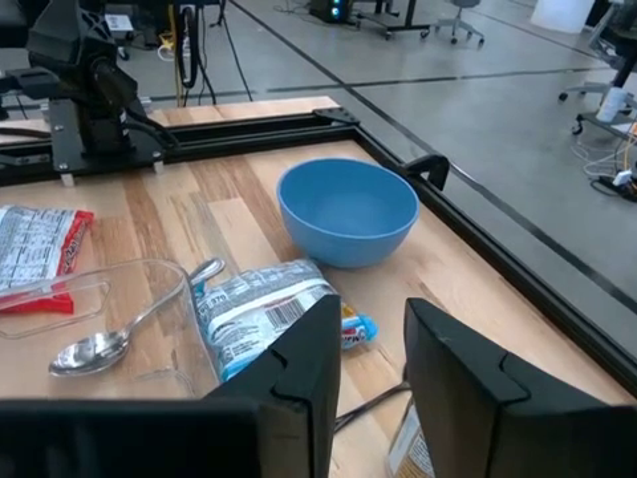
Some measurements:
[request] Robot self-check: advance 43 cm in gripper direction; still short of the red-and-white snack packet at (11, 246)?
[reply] No.
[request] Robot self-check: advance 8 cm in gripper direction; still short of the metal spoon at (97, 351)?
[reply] Yes.
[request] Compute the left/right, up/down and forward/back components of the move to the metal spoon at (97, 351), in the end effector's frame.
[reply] 19.8 cm to the left; 14.4 cm down; 19.0 cm forward.
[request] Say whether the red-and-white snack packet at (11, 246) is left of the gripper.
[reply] Yes.
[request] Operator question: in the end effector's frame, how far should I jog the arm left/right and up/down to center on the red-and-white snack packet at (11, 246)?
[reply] 30.1 cm to the left; 8.3 cm down.
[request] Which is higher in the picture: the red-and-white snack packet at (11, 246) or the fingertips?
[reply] The red-and-white snack packet at (11, 246).
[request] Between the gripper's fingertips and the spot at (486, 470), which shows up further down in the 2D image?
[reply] The spot at (486, 470).
